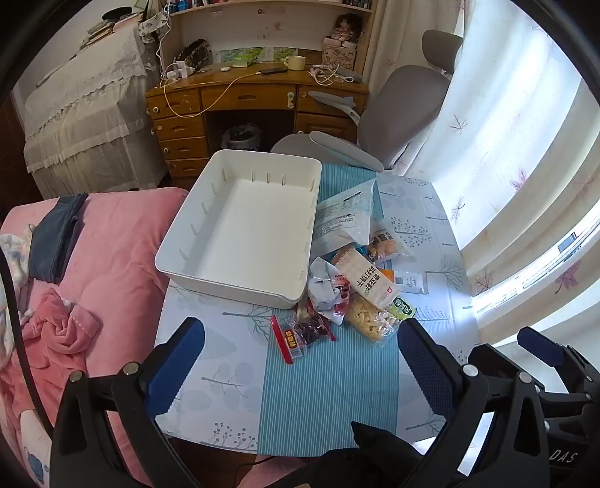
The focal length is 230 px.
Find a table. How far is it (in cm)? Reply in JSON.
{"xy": [318, 394], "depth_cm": 31.4}
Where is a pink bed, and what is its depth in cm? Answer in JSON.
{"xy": [105, 282], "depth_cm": 49.5}
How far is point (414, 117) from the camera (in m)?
0.538
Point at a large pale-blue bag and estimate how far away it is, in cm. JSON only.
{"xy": [345, 218], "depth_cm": 36.7}
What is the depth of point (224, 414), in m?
0.283
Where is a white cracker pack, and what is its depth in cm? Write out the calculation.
Position in the image: (362, 276)
Opposite edges: (337, 255), (392, 303)
Size in pixels = sqrt((392 - 337)^2 + (303 - 255)^2) = 73 px
Physical size: about 12.3 cm
Depth = focal length * physical size / size in pixels = 230 * 12.3 / 73 = 38.8 cm
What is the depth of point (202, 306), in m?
0.373
